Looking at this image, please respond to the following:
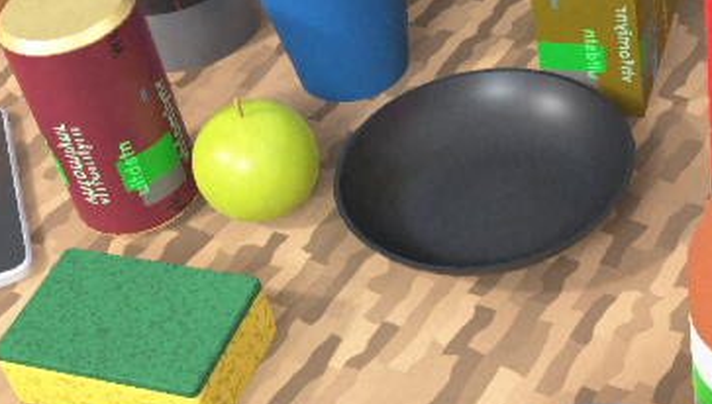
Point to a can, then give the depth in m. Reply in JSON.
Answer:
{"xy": [101, 99], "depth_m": 0.663}

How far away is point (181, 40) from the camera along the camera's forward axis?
2.646ft

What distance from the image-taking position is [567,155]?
69.3 centimetres

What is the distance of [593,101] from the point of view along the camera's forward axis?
0.689 meters

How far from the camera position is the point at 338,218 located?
0.703m

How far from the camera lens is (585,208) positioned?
661 millimetres
